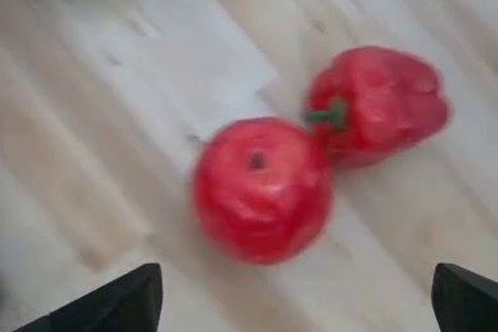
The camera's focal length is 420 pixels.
Should you shift left or right to be lined up with the red pepper @ (377, 105)? Tell me briefly.
=> Pretty sure it's right.
For this image, determine the depth of the red pepper @ (377, 105). Use millimeters. Tell me briefly.
=> Estimated at 225 mm.
I need to line up with the small red fruit @ (262, 177). How far sideways, in millimeters? Tell me briefly.
=> Best guess: 9 mm to the left.
From the wrist camera's point of view, how high or low is the red pepper @ (377, 105) relative to the gripper's aim, in millimeters? Tell me briefly.
=> A correction of 29 mm up.
depth of the small red fruit @ (262, 177)
Use millimeters. Tell me briefly.
=> 199 mm, roughly.
